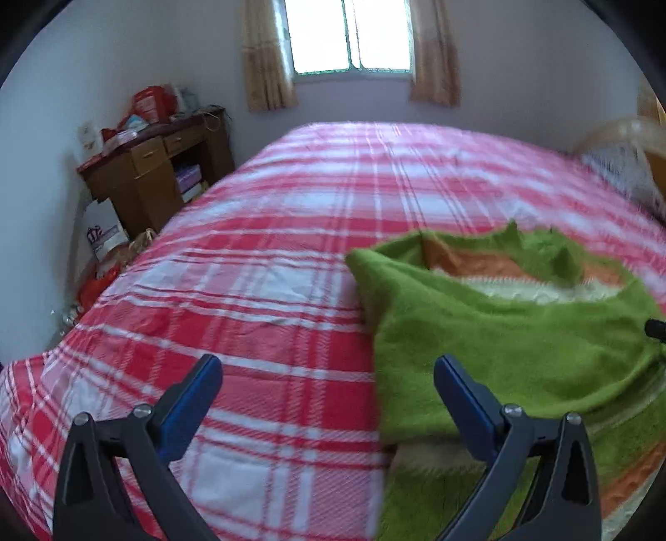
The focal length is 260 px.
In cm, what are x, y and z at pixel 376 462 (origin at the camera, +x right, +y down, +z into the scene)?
(2.9, 10.0, 11.4)

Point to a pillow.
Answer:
(615, 166)

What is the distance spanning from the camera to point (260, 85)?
4.795 ft

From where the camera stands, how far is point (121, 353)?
0.549ft

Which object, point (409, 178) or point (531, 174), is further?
point (531, 174)

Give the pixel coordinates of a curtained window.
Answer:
(349, 37)

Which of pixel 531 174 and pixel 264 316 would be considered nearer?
pixel 264 316

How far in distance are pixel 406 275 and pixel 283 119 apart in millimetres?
2073

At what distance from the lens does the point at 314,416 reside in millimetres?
139

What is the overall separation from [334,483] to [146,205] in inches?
60.32

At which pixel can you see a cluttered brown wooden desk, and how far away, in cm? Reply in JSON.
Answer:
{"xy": [153, 175], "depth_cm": 112.3}

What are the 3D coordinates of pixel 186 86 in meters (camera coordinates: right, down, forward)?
(-1.232, -1.749, 1.504)

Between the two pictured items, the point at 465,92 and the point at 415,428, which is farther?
the point at 465,92

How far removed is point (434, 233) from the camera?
9.33 inches

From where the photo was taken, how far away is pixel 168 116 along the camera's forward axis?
1.40 m

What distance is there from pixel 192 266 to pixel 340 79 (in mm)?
1968

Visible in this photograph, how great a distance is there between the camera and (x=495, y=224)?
283 millimetres

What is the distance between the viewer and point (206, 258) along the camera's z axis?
0.855 ft

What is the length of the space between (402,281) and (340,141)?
688 millimetres

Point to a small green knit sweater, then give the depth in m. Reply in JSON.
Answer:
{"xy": [499, 337], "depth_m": 0.149}

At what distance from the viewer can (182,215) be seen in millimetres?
403
